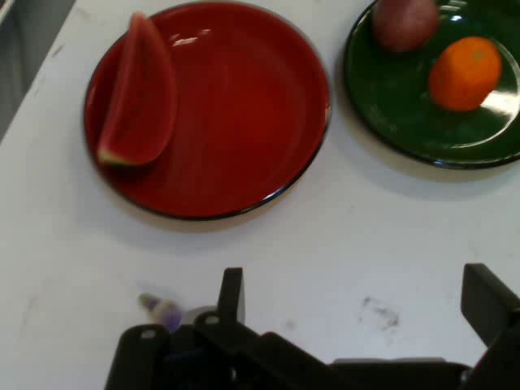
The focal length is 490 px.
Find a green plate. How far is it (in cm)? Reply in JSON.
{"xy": [387, 83], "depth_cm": 52.7}
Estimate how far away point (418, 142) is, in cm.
49.7
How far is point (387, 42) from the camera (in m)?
0.511
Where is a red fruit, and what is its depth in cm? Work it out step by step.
Location: (138, 127)
Endpoints: (128, 164), (160, 35)
Span in pixels = sqrt((160 - 128)^2 + (164 - 35)^2) = 133 px
Actual span: about 12.9 cm
Depth = focal length * actual span / span in pixels = 490 * 12.9 / 133 = 47.5 cm
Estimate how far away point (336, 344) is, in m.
0.431
